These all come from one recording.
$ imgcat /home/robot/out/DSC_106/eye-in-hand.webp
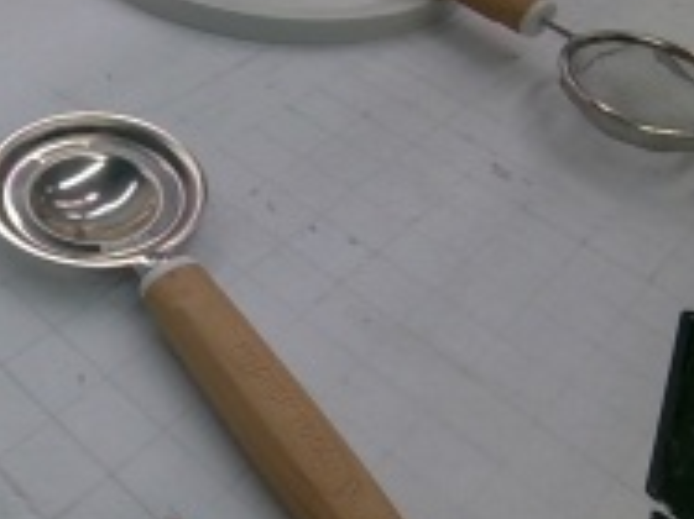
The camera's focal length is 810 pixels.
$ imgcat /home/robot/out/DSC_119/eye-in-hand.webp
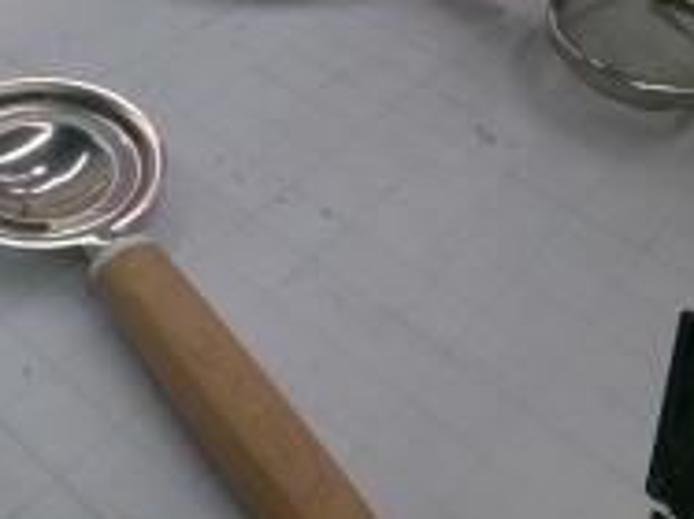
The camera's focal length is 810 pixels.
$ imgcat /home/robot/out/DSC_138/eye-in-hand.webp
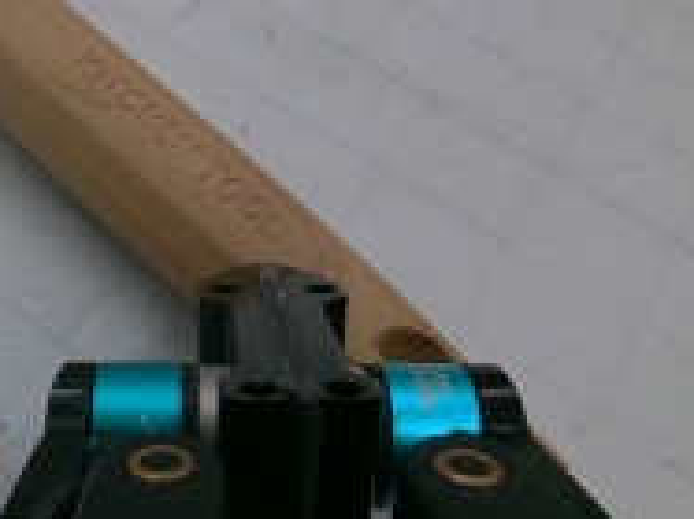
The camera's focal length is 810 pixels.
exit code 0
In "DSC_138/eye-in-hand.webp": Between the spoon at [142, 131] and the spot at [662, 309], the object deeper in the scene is the spot at [662, 309].
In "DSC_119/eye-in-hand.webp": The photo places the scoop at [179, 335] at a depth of 190 millimeters.
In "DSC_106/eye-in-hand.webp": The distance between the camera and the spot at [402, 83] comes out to 349 millimeters.
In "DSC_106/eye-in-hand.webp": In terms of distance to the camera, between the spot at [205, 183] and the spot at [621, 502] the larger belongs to the spot at [205, 183].
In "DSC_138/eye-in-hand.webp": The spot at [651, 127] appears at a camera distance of 167 millimeters.
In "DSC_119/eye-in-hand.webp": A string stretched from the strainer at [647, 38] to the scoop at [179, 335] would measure 253 millimeters.
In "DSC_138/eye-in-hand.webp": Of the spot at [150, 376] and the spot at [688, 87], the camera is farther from the spot at [688, 87].
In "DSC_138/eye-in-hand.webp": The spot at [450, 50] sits 164 millimeters from the camera.
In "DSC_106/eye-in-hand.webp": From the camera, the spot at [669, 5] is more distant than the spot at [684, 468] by 351 millimeters.
